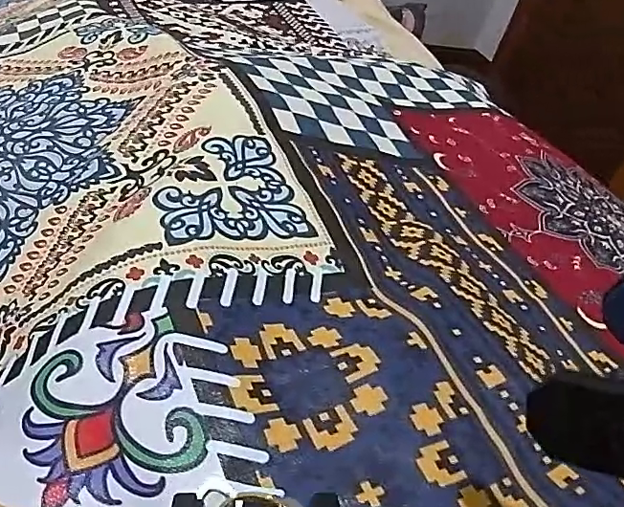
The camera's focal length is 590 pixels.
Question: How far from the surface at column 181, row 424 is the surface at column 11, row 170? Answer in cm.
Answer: 14.7

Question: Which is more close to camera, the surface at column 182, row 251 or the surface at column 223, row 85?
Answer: surface at column 182, row 251

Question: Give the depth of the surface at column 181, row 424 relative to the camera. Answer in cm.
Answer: 13.0

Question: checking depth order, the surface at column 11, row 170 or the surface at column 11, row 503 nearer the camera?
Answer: surface at column 11, row 503

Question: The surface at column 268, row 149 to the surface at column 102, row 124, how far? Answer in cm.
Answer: 8.0

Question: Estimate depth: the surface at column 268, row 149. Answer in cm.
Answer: 21.7

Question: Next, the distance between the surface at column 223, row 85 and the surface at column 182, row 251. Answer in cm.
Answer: 10.4

